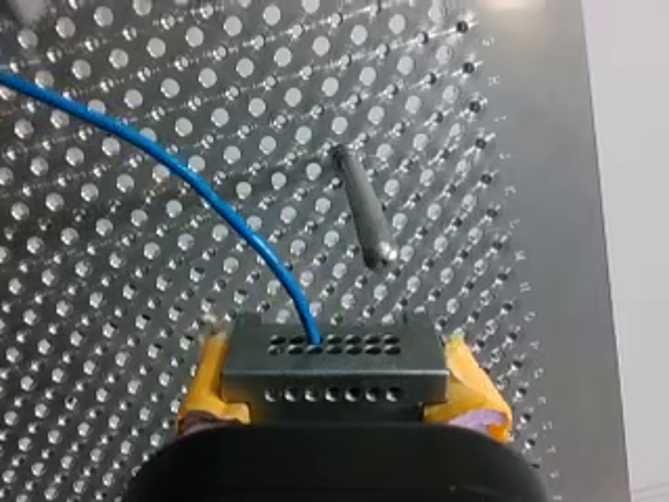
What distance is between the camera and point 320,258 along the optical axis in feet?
1.20

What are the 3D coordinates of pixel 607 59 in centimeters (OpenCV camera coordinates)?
(41.9, -29.3, 98.9)

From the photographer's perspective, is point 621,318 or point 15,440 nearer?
point 15,440

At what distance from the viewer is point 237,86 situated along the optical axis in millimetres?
328

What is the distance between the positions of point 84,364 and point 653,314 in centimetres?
107.0

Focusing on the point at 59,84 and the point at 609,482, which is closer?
the point at 59,84

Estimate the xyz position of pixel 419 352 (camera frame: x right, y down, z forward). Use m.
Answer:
(0.016, 0.019, 0.118)

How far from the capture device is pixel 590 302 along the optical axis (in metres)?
0.38

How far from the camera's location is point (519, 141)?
1.136ft

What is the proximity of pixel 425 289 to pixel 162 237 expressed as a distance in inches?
6.12

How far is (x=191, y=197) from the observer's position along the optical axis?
0.35 meters

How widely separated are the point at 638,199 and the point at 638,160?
0.07m

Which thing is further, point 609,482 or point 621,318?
point 621,318

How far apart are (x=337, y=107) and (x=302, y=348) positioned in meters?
0.23

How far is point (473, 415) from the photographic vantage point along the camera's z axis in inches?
4.50

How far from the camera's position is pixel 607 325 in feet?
1.27

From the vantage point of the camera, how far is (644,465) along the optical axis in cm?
126.6

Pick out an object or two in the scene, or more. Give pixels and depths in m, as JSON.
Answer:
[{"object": "leaning post", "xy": [362, 220], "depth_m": 0.227}, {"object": "grey drilled block", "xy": [337, 367], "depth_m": 0.114}]
